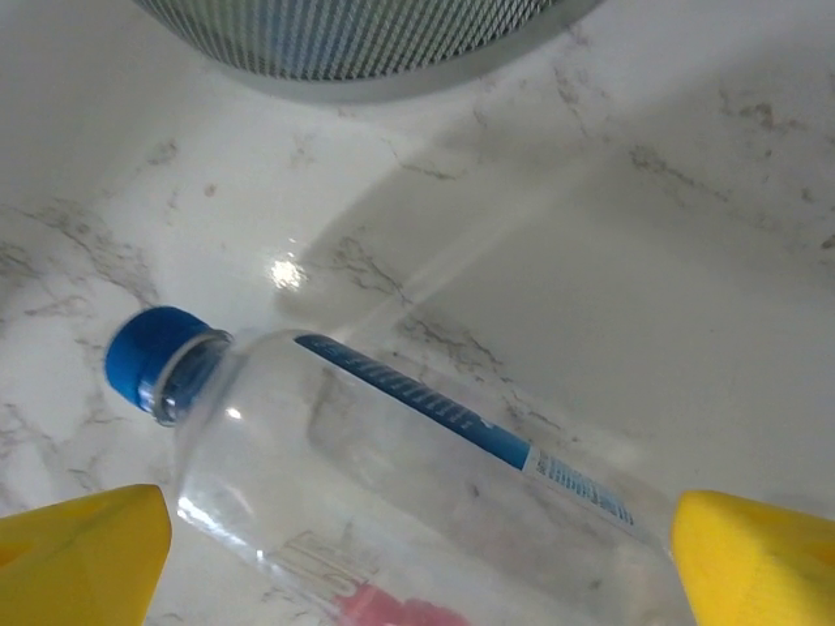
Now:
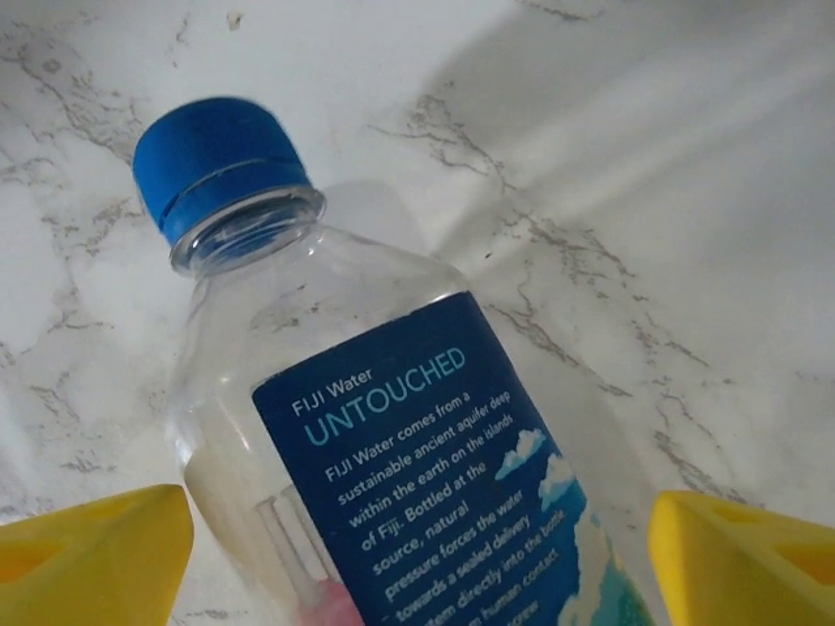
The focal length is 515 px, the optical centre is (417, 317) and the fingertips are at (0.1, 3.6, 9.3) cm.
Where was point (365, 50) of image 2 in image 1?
[302, 207]
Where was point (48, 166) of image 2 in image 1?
[81, 301]
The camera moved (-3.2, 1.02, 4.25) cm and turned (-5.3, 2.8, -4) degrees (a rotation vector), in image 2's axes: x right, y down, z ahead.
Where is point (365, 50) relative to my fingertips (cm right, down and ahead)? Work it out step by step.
Match in image 1: (302, 207)
Lens distortion: small
Without the rotation = (302, 207) rotated by (5.3, -2.8, 4) degrees = (282, 145)
Parallax in y = 145 − 50 = 95 px
Pixels from centre = 145 − 317 = -172 px
Depth = (focal length × move down − pixels from centre × move ahead) / parallax = (515 × 1.02 − (-172) × 4.25) / 95 = (525.3 − (-731)) / 95 = 1256.3 / 95 = 13.2 cm
Right of the camera = (x − centre x) × depth / focal length = (365 − 417) × 13.2 / 515 = -1.3 cm
Down from the camera = (y − centre y) × depth / focal length = (50 − 317) × 13.2 / 515 = -6.8 cm
From the fingertips = (right, down, depth) − fingertips = (-1.3, -6.8, 13.2) − (0.1, 3.6, 9.3) = (-1.4, -10.4, 3.9) cm
Between the fingers? no
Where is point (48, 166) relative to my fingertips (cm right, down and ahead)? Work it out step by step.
Match in image 1: (81, 301)
Lens distortion: small
Without the rotation = (81, 301) rotated by (5.3, -2.8, 4) degrees = (44, 226)
Parallax in y = 226 − 166 = 60 px
Pixels from centre = 226 − 317 = -91 px
Depth = (focal length × move down − pixels from centre × move ahead) / parallax = (515 × 1.02 − (-91) × 4.25) / 60 = (525.3 − (-386.75)) / 60 = 912.05 / 60 = 15.2 cm
Right of the camera = (x − centre x) × depth / focal length = (48 − 417) × 15.2 / 515 = -10.9 cm
Down from the camera = (y − centre y) × depth / focal length = (166 − 317) × 15.2 / 515 = -4.5 cm
From the fingertips = (right, down, depth) − fingertips = (-10.9, -4.5, 15.2) − (0.1, 3.6, 9.3) = (-11.0, -8.1, 5.9) cm
Between the fingers? no
